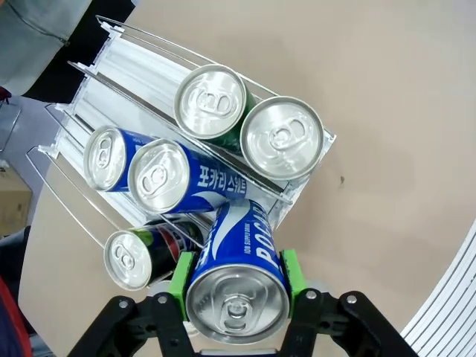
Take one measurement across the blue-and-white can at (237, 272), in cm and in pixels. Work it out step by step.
Physical span ≈ 4.3 cm
Endpoints: (190, 279), (281, 266)
Span in pixels = √((281 − 190)² + (279 − 266)²) = 92 px
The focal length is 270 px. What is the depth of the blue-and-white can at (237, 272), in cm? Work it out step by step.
Distance = focal length × physical span / span in pixels = 270 × 4.3 / 92 = 12.6 cm
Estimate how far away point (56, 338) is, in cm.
39.9
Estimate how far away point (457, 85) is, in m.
0.25
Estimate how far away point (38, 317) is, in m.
0.41
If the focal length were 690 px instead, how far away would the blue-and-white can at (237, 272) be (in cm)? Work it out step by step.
Distance = focal length × physical span / span in pixels = 690 × 4.3 / 92 = 32.2 cm
